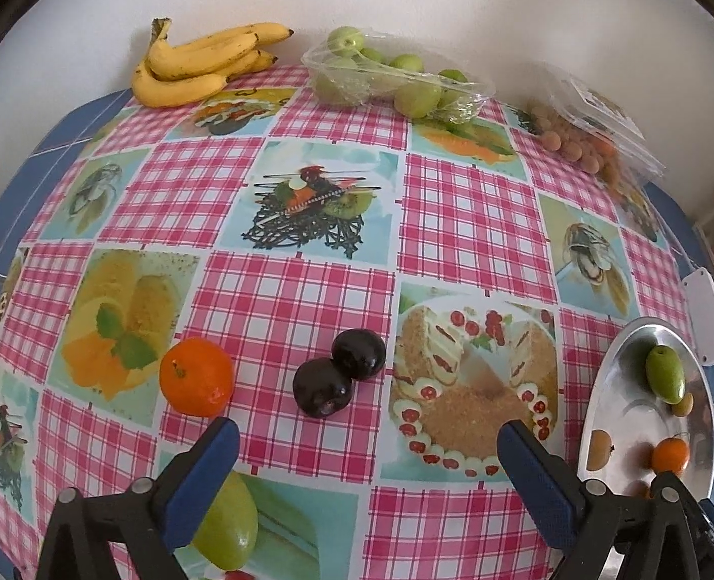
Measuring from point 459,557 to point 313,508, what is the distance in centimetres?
8.5

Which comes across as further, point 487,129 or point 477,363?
point 487,129

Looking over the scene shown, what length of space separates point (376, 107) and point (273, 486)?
1.054 ft

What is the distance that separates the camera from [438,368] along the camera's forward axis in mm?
165

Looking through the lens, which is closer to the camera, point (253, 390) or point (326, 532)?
point (326, 532)

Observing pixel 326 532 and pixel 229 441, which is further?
pixel 326 532

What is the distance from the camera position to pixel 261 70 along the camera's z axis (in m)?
0.332

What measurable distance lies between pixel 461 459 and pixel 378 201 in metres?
0.176

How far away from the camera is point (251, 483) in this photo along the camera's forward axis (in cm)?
12.8

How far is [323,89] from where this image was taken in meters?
0.254

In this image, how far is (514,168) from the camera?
25.3 centimetres

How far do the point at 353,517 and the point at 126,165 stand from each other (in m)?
0.353

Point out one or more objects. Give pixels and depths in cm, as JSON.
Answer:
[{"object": "green fruit", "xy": [227, 524], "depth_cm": 9.3}, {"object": "tangerine", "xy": [197, 377], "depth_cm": 12.2}]

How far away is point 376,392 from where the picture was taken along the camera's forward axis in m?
0.157

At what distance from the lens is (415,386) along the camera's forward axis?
159 mm

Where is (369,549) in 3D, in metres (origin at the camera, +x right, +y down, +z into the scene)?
(0.005, 0.129, 0.115)

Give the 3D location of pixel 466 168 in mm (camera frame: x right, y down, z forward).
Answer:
(93, -108, 244)

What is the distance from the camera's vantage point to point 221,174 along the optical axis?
0.732ft
